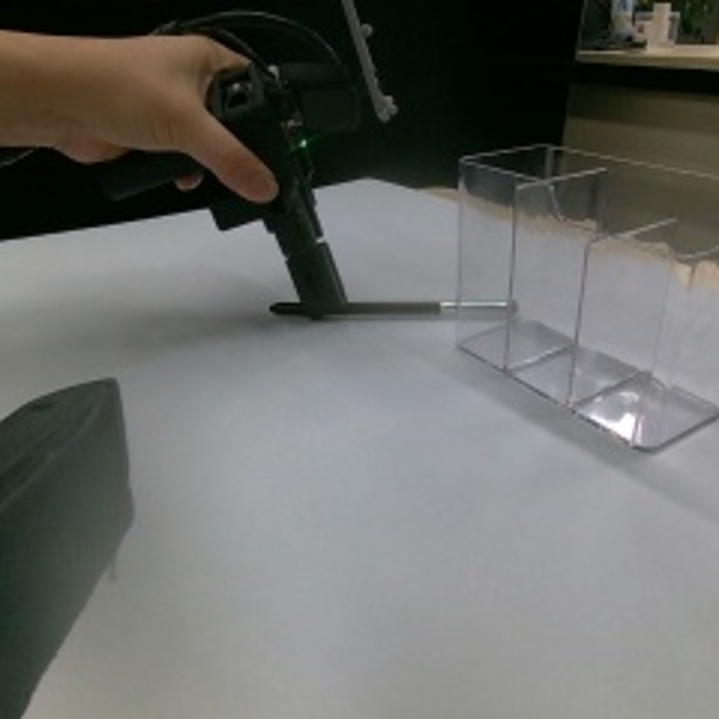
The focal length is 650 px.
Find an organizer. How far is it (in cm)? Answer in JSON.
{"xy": [609, 244], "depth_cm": 24.9}
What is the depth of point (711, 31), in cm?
334.0
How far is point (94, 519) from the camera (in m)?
0.08
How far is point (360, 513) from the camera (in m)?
0.24
